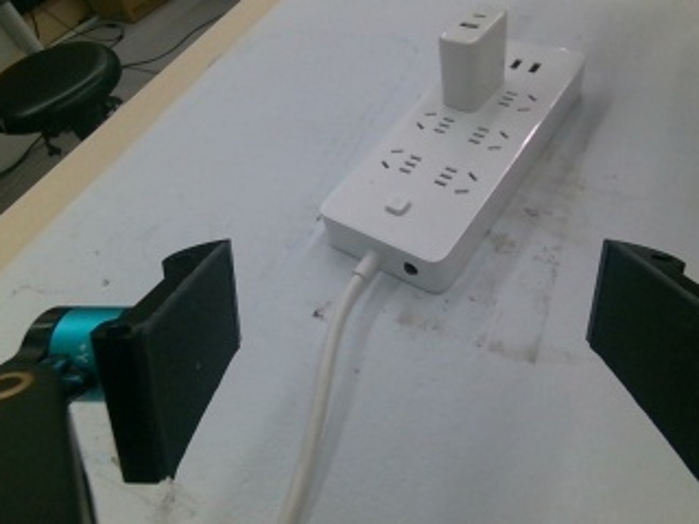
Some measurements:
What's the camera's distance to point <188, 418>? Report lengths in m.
approximately 0.08 meters

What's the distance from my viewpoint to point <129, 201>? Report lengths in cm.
approximately 37 centimeters

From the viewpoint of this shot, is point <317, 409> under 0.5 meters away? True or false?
true

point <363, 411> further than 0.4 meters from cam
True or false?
false

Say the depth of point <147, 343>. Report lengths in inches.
approximately 3 inches

